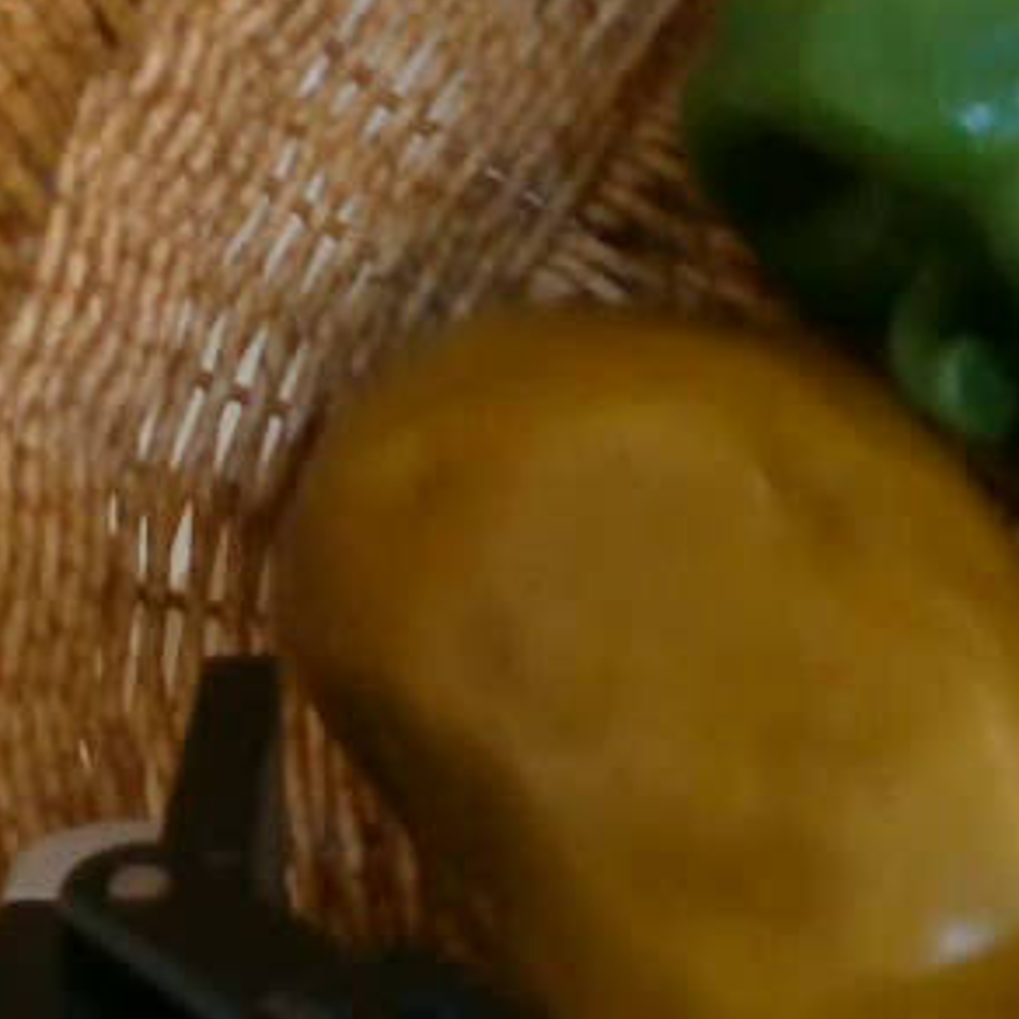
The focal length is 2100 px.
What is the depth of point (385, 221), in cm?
21.9
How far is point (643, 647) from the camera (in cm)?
17.1
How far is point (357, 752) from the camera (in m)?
0.194
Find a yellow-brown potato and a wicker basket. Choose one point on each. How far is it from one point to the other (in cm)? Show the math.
Yellow-brown potato: pixel (689, 654), depth ≈ 17.0 cm
Wicker basket: pixel (287, 50), depth ≈ 21.0 cm
Difference across the image ≈ 6.4 cm
Depth difference = 21.0 - 17.0 = 4.0 cm
Distance = √(difference across the image² + depth difference²) = √(6.4² + 4.0²) = 7.5 cm
